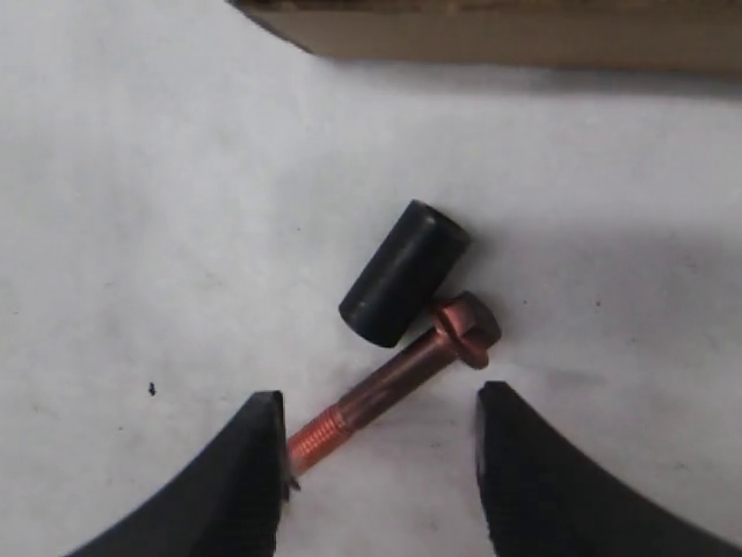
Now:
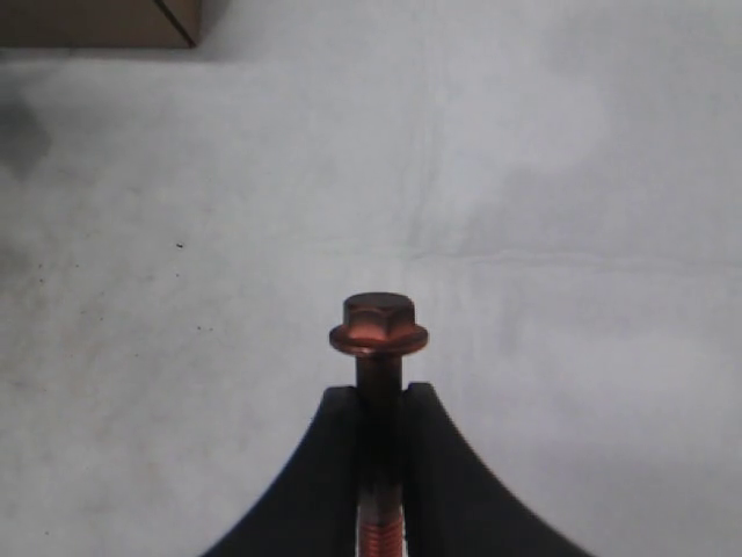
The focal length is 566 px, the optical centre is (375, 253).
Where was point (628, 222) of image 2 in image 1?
out of view
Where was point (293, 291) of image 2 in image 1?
out of view
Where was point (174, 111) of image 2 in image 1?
out of view
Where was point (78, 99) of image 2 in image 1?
[709, 248]
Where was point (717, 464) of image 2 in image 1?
out of view
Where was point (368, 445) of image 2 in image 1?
on the gripper
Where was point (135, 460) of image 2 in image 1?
out of view
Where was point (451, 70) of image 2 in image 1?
out of view
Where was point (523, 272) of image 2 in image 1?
out of view
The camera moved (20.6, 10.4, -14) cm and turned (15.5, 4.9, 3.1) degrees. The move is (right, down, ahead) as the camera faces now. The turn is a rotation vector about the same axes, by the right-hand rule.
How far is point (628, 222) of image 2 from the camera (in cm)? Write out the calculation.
Match in image 1: out of view, so can't triangulate
Estimated depth ≈ 25.5 cm
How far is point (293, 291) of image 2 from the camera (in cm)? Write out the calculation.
Match in image 1: out of view, so can't triangulate
Estimated depth ≈ 25.9 cm
